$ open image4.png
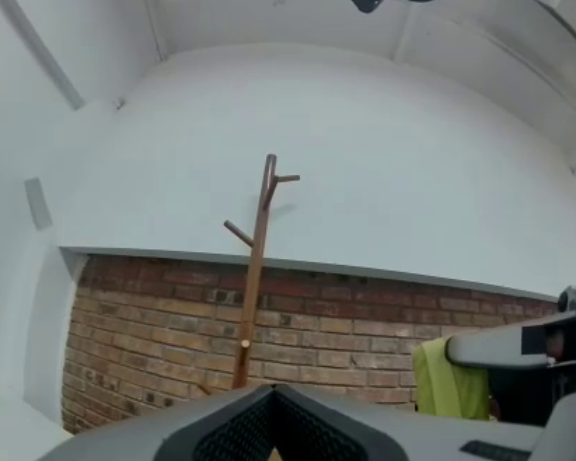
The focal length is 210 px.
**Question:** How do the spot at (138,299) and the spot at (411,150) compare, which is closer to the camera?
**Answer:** spot at (138,299)

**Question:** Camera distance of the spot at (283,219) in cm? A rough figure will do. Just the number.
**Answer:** 68

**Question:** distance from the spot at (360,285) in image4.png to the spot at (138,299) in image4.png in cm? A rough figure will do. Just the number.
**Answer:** 86

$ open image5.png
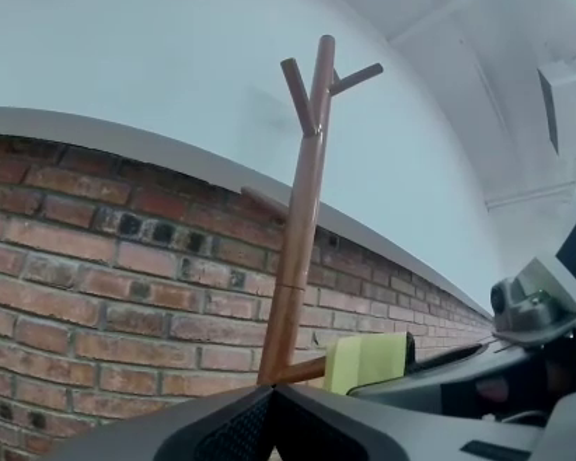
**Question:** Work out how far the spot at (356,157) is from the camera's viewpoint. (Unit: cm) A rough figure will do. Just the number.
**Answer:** 53

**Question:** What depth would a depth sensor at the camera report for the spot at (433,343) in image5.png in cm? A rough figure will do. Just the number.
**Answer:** 92

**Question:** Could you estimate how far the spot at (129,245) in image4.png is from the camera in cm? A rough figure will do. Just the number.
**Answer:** 63

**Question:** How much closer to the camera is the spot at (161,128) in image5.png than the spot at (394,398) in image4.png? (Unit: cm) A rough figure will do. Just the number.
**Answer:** 25

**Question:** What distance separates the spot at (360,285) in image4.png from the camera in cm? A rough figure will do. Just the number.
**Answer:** 73

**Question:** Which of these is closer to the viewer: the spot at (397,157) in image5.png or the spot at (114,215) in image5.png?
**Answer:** spot at (114,215) in image5.png

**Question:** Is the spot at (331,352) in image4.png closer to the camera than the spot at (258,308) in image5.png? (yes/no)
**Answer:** No.

